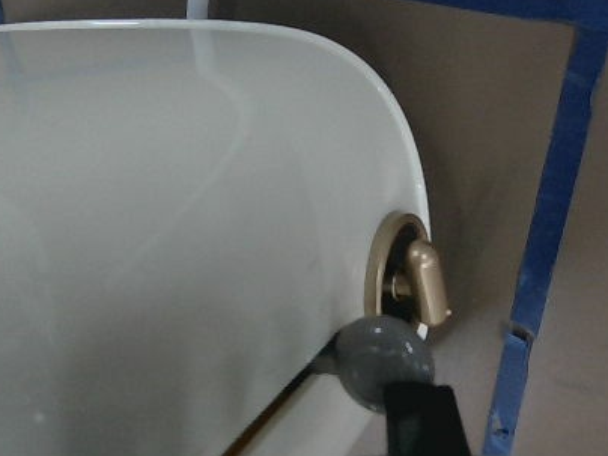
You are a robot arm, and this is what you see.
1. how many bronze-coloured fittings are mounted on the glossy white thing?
there's just one.
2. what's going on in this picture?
a gripper with a rounded grey tip is close to a bronze-coloured lever on a glossy white object, with blue tape on the brownish surface beside it.
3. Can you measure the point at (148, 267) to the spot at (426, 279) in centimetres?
8.3 centimeters
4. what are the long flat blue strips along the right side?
looks like blue tape
